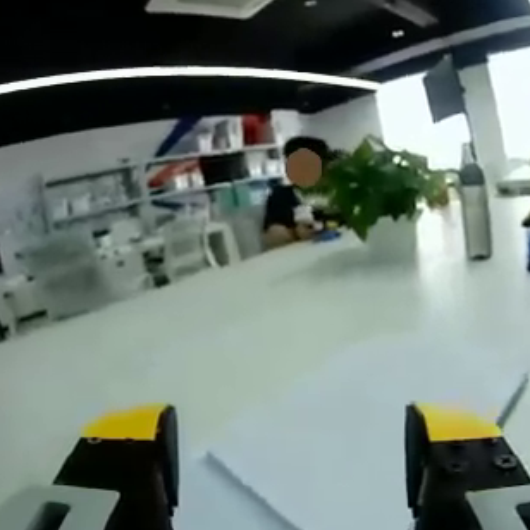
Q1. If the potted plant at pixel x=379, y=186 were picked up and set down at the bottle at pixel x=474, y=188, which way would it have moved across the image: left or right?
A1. Right.

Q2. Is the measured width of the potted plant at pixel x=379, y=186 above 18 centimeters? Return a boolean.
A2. True

